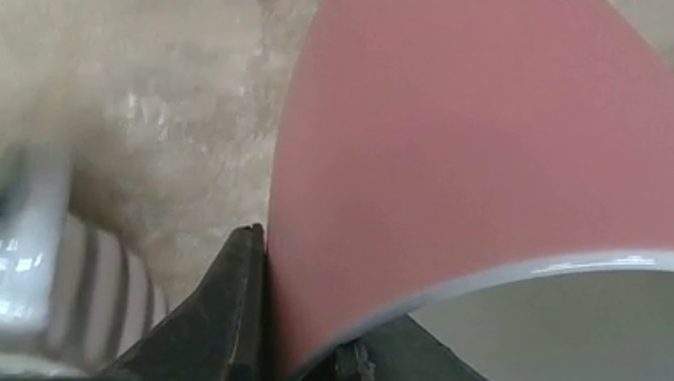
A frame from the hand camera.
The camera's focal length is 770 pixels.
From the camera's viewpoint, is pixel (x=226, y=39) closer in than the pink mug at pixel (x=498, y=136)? Nope
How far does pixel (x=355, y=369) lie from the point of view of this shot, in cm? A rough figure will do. Roughly 9 cm
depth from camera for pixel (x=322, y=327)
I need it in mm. Roughly 99 mm
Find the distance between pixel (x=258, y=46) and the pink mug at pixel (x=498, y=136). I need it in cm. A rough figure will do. Roughly 14 cm
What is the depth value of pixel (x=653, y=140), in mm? Roughly 106 mm
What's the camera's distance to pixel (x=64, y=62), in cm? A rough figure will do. Roughly 22 cm
